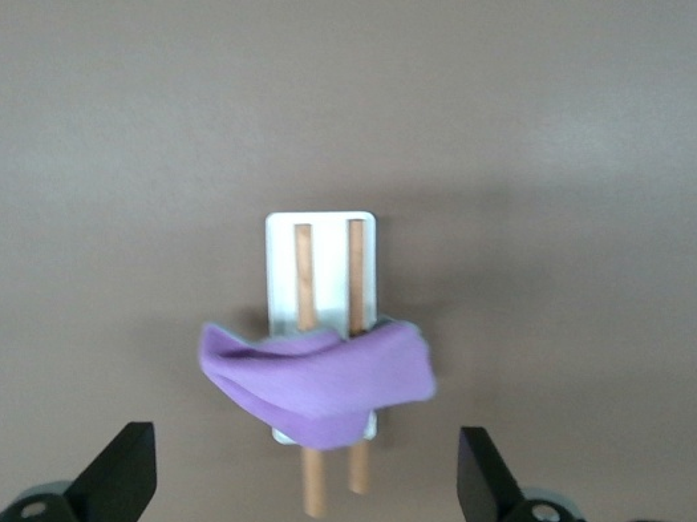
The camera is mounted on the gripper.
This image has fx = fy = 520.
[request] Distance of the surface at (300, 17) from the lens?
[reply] 483mm.
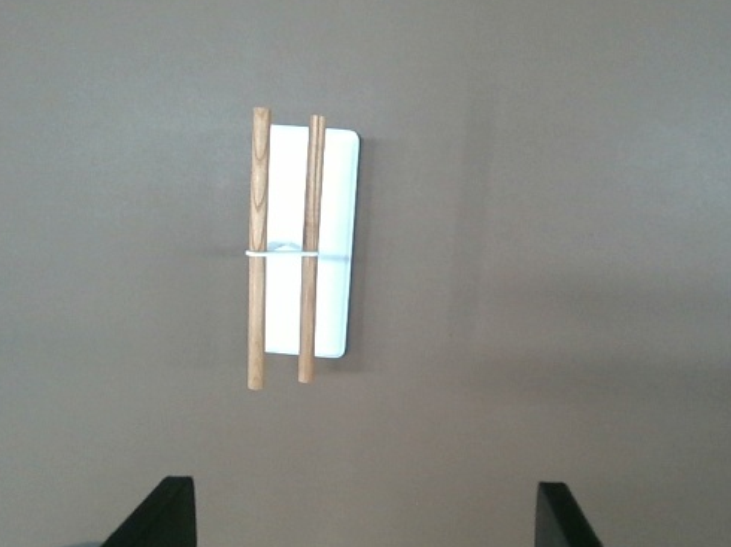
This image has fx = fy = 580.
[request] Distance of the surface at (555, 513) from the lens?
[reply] 127mm.
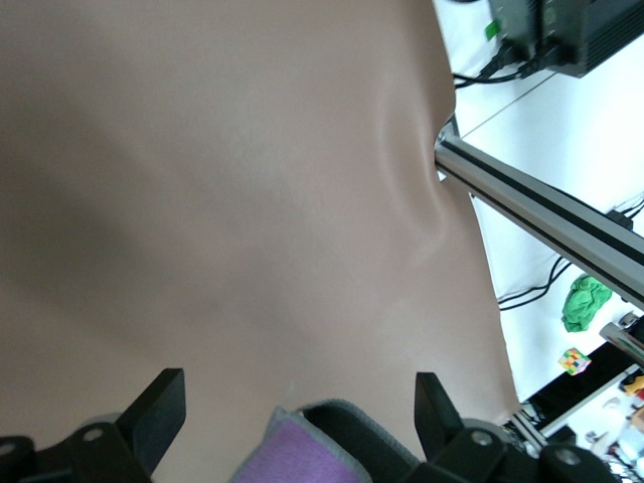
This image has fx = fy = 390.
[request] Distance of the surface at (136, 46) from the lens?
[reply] 336mm.
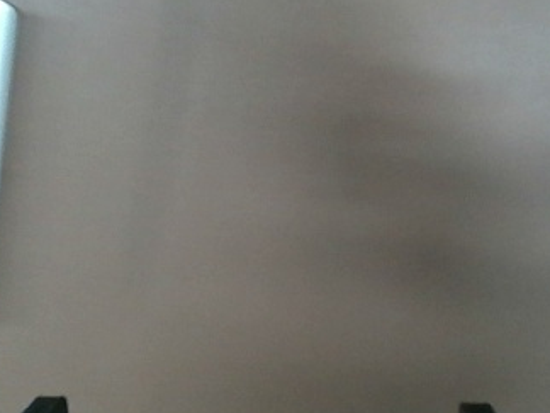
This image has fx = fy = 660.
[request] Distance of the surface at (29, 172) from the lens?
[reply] 525mm.
